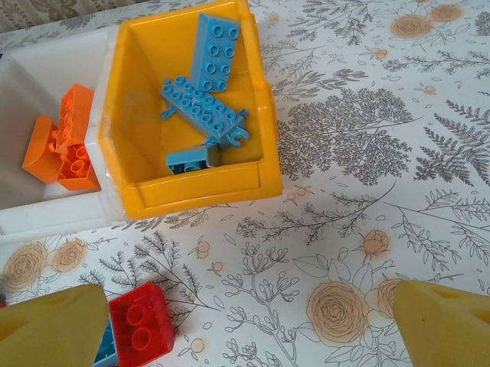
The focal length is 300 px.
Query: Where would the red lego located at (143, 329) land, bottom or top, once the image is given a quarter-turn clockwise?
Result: Top.
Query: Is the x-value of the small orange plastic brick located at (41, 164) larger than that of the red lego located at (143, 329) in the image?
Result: No.
